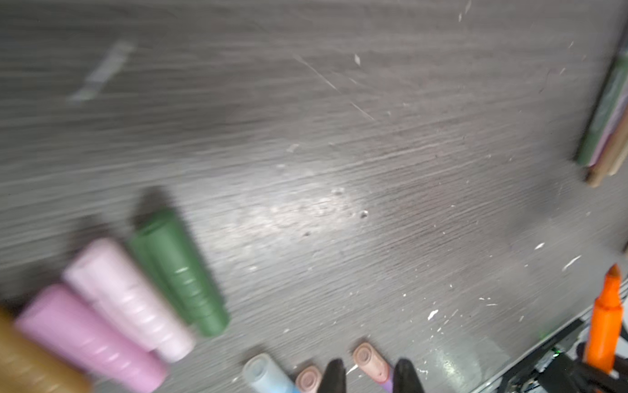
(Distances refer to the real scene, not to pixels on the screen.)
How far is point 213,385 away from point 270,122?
136 millimetres

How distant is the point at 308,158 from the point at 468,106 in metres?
0.095

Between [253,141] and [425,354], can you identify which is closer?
[253,141]

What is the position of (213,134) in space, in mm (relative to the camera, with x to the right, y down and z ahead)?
(-35, -21, 119)

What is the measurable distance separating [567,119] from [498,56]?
10.2 cm

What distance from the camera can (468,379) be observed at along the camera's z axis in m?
0.337

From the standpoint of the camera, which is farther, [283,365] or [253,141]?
[283,365]

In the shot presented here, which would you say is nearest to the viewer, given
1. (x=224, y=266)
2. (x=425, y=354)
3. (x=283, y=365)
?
(x=224, y=266)

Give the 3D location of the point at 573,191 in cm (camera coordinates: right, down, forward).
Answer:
(24.5, -0.4, 24.8)

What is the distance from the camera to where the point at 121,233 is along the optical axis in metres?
0.123

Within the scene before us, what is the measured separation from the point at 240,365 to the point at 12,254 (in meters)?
0.106

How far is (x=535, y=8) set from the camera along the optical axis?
14.7 centimetres

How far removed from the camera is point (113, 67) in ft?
0.335

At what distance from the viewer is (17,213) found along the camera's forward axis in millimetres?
109

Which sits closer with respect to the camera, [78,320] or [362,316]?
[78,320]

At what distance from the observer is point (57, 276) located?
0.397ft

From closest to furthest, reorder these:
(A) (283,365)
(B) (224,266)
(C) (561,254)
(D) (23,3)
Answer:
(D) (23,3) → (B) (224,266) → (A) (283,365) → (C) (561,254)

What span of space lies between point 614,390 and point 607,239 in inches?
11.41

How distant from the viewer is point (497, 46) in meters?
0.148

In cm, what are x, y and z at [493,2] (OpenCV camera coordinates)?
(8.7, -8.8, 13.7)

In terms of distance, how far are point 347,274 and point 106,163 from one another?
0.391 feet

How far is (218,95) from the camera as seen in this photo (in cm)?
11.4

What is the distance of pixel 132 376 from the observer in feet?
0.443
